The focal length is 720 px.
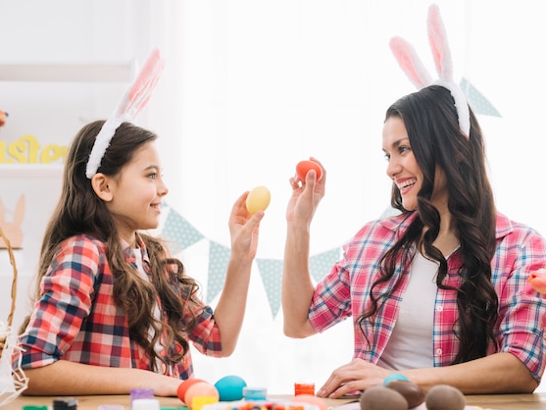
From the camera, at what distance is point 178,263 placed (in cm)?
172

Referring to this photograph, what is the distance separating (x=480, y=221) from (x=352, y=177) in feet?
3.55

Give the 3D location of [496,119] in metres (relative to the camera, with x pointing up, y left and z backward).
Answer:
(0.33, -0.87, -2.83)

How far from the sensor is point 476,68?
9.28ft

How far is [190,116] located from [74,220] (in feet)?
4.08

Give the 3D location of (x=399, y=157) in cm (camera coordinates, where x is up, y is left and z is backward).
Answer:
(12, -31, -176)

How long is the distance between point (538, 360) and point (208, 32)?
70.7 inches

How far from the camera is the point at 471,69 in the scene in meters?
2.81

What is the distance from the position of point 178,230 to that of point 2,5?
113 cm

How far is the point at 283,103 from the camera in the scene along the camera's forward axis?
277 centimetres

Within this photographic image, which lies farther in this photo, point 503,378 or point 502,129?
point 502,129

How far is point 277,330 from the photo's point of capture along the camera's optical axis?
2.71 metres

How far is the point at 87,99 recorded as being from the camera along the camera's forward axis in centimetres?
278

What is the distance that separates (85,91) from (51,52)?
0.20 m

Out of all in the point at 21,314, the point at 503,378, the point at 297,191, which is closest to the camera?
the point at 503,378

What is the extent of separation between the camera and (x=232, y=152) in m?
2.74

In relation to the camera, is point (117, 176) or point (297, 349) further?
point (297, 349)

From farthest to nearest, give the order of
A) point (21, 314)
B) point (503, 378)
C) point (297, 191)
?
point (21, 314), point (297, 191), point (503, 378)

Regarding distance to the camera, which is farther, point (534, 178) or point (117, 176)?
point (534, 178)

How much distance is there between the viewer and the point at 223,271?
267 centimetres

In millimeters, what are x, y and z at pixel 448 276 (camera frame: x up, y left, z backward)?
(-162, -400, -1656)

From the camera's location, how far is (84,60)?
269 centimetres

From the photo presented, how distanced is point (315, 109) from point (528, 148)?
845mm
